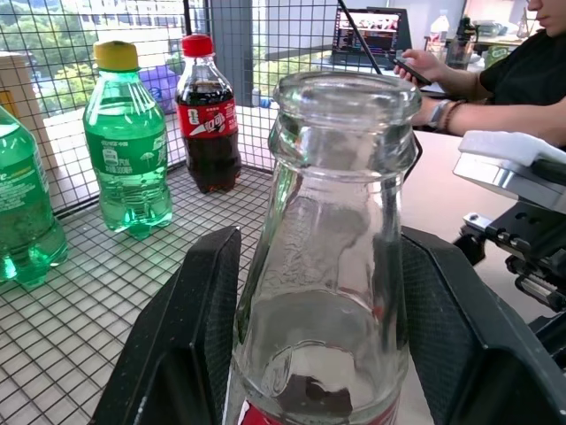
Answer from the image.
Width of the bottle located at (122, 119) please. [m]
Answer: 0.058 m wide.
